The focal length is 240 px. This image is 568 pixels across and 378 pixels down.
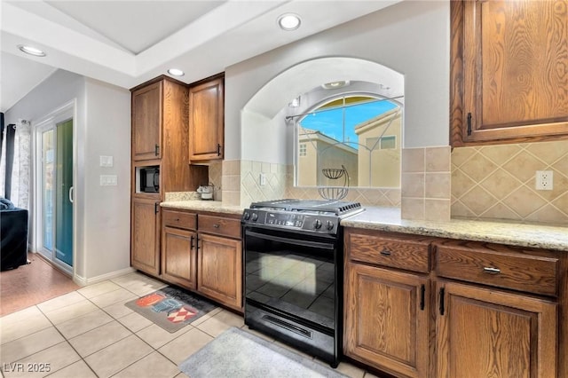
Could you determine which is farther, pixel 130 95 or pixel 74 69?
pixel 130 95

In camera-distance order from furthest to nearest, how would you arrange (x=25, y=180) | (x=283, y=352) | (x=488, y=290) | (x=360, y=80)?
(x=25, y=180)
(x=360, y=80)
(x=283, y=352)
(x=488, y=290)

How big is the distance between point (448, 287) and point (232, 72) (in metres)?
2.43

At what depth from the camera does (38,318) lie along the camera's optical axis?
2.07 meters

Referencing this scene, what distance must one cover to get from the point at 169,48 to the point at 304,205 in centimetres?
194

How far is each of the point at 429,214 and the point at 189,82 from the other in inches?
108

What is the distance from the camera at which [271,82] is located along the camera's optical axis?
85.4 inches

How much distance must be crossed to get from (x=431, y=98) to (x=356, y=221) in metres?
0.89

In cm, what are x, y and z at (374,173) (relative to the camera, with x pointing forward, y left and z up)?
(240, -89, 15)

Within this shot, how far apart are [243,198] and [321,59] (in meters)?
1.40

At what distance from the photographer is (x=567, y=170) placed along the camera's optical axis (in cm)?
144

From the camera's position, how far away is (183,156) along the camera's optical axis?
292 cm

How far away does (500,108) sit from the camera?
1.35 meters

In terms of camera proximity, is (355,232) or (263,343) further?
(263,343)

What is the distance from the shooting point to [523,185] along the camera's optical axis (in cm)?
155

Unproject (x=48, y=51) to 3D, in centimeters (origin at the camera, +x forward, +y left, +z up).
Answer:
(211, 204, 119)

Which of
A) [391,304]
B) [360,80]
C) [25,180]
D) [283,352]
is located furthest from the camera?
[25,180]

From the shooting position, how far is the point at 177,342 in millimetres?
1778

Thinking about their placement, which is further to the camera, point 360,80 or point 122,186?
point 122,186

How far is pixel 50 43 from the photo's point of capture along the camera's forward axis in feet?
6.66

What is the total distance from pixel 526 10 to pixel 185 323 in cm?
302

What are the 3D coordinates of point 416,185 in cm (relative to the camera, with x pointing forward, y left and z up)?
(157, -85, 2)

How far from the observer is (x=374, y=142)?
96.0 inches
